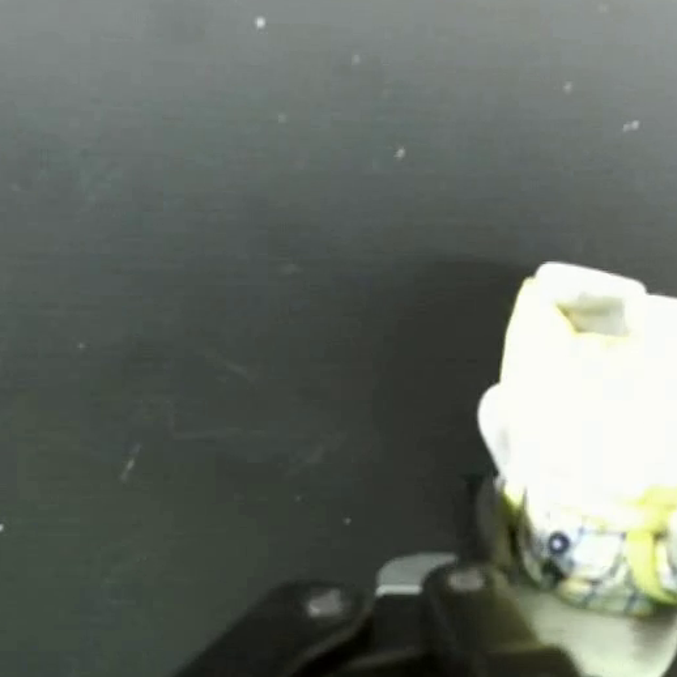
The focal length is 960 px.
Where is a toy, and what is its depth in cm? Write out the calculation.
Position in the image: (630, 407)
Edges: (574, 605), (655, 295)
Span in pixels = √((655 - 574)² + (605 - 295)²) = 320 px
Actual span ≈ 5.0 cm
Depth = focal length · actual span / span in pixels = 960 · 5.0 / 320 = 15.0 cm
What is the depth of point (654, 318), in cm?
14.6
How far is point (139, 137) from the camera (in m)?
0.16
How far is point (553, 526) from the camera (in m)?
0.15
